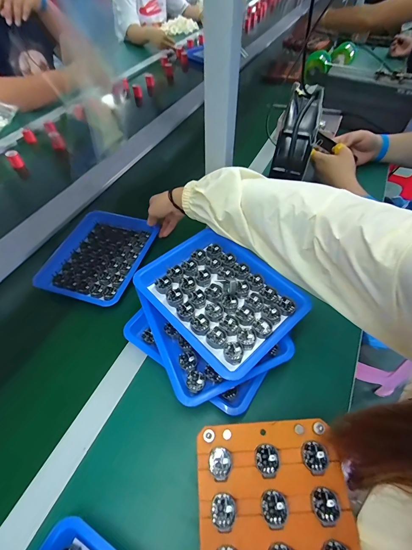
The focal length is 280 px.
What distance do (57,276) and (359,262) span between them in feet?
1.649

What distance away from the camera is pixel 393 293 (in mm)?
265

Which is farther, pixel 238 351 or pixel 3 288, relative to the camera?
pixel 3 288

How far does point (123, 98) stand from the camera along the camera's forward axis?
1.048 meters

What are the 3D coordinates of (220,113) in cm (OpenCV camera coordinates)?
(2.1, -23.8, 41.1)

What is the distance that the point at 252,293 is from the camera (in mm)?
419

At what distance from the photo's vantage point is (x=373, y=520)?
26.2 cm

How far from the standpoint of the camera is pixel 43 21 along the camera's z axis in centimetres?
105.5

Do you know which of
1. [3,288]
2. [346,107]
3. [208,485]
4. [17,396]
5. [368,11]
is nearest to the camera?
[208,485]

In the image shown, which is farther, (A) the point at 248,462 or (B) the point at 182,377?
(B) the point at 182,377

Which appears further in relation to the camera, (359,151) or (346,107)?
(346,107)

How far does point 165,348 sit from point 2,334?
1.666ft

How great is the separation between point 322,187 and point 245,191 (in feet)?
0.329

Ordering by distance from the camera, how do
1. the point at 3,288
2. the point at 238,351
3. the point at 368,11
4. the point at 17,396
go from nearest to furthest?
the point at 238,351, the point at 17,396, the point at 3,288, the point at 368,11

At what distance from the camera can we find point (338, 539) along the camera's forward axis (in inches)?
10.33

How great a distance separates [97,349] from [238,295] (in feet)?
1.756

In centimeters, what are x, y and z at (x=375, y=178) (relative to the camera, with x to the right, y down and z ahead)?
(47.7, -27.2, 78.4)

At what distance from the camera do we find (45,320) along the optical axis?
0.734 m

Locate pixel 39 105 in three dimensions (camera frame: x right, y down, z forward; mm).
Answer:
(-604, -613, 1010)

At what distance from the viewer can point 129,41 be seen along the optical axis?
140.4cm

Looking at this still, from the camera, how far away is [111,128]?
113.8 centimetres

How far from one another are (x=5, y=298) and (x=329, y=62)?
1.091 meters

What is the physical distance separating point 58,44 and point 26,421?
135.2 cm
